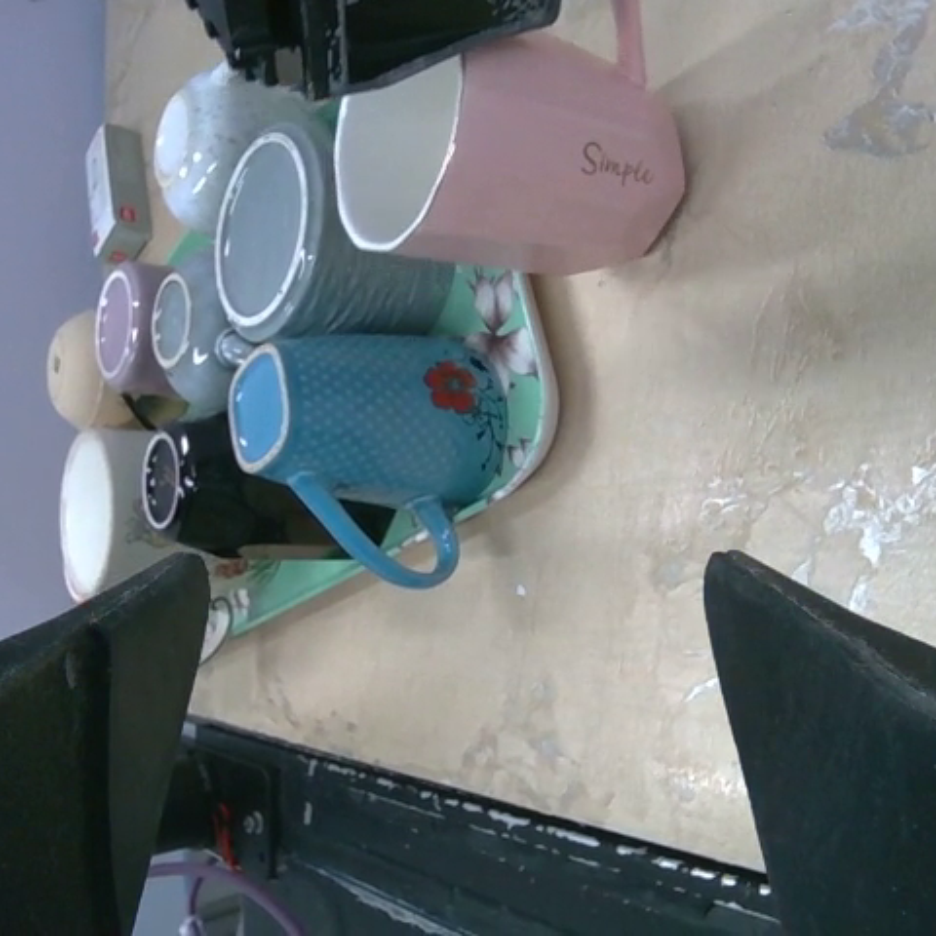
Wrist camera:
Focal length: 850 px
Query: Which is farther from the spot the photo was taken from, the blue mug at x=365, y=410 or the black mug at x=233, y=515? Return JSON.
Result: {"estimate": "black mug"}
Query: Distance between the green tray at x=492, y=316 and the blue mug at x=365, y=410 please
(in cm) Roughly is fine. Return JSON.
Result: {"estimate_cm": 9}
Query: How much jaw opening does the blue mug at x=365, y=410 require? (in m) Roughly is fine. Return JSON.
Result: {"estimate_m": 0.12}
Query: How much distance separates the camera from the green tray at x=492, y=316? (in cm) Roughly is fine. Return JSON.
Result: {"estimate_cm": 40}
